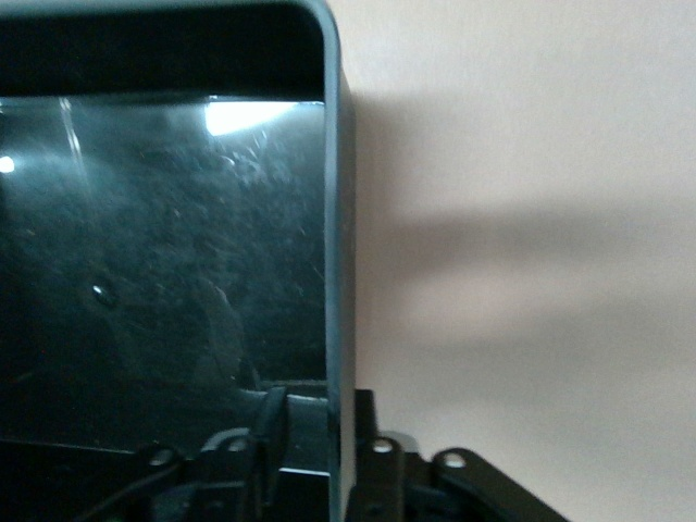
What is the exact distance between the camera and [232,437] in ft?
0.404

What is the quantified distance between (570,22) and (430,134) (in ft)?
0.252

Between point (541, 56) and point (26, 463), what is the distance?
0.363 meters

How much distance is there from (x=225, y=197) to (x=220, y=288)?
0.167 ft

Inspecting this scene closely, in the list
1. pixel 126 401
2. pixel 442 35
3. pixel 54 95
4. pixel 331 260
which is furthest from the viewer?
pixel 126 401

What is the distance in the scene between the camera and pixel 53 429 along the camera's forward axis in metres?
0.269

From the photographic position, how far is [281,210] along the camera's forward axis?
0.720ft

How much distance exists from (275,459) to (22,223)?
0.211 meters

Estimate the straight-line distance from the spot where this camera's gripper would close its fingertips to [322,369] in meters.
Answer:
0.071

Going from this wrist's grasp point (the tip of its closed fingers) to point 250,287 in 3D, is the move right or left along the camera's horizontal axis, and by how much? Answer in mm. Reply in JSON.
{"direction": "left", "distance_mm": 44}

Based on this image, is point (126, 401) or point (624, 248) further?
point (126, 401)

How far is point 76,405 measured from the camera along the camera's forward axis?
264mm

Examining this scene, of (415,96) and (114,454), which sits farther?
(114,454)

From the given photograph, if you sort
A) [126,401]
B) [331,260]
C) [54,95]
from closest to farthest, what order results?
[331,260]
[54,95]
[126,401]

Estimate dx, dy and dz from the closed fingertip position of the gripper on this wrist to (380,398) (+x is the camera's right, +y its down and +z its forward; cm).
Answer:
(2.8, 1.8, 7.7)

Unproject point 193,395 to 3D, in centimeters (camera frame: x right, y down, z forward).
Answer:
(-9.4, 7.9, 25.1)

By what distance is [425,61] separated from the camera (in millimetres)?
199

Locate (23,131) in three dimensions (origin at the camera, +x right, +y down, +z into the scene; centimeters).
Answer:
(-17.9, -7.2, 22.7)

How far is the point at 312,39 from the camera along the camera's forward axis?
130 millimetres

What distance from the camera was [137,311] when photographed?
24.4cm

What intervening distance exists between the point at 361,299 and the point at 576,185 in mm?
121

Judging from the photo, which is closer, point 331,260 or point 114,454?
point 331,260

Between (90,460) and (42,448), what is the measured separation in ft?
0.122

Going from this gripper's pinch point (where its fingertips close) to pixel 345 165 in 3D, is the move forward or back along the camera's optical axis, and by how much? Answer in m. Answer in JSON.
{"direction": "back", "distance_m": 0.027}

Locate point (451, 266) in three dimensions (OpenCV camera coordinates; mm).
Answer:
(52, 2, 219)

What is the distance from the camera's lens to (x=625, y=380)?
0.217m

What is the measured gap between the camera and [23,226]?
0.791 feet
